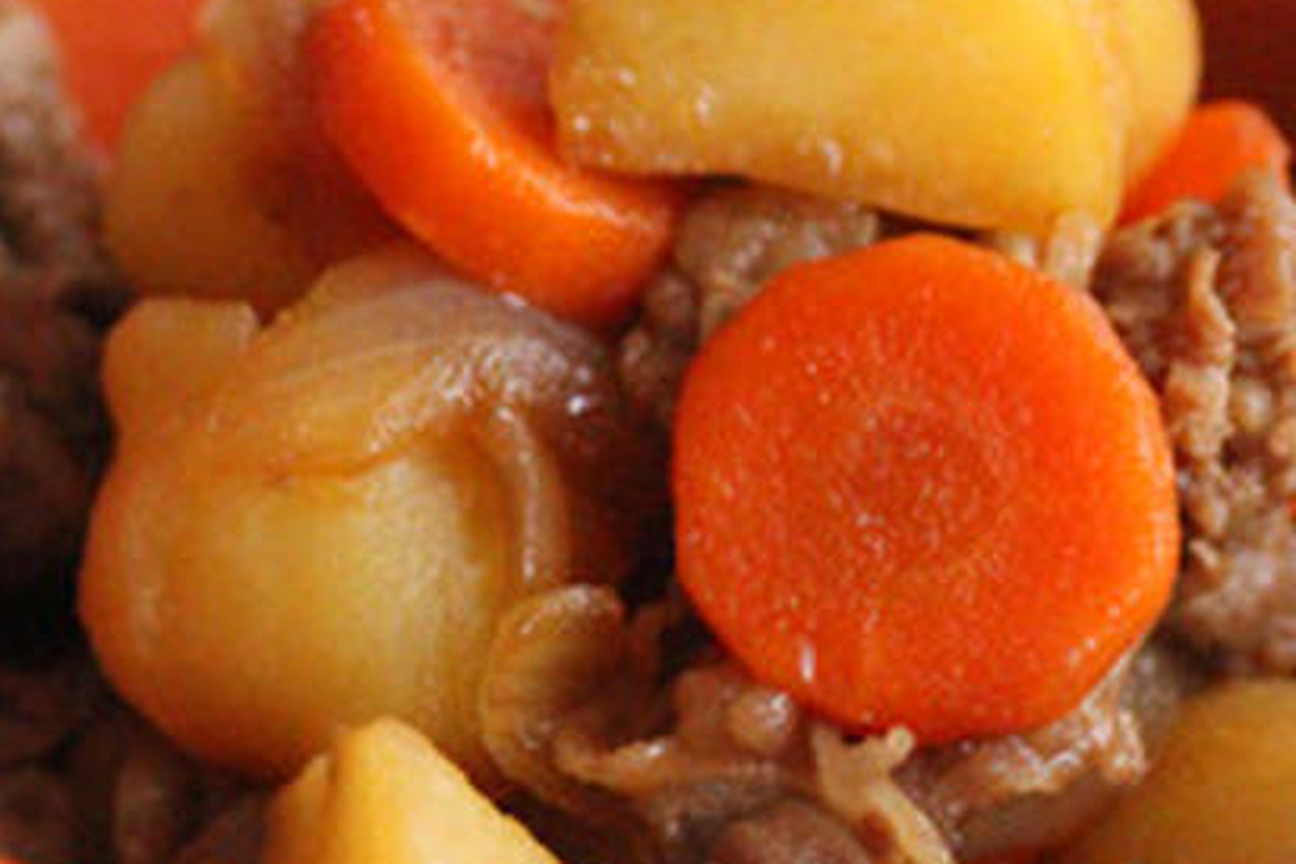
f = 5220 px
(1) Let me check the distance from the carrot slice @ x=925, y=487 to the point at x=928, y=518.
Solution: 0.2 cm
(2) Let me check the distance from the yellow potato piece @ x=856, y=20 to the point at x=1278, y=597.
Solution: 5.0 cm
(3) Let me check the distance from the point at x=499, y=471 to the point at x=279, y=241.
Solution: 3.4 cm
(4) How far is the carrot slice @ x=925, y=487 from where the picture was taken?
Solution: 35.4 cm
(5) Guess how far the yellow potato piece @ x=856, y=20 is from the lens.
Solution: 36.3 cm
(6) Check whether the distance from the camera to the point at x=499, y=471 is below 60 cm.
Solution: yes
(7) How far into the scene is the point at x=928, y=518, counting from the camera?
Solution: 35.3 cm
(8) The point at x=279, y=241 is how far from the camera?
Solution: 39.0 cm
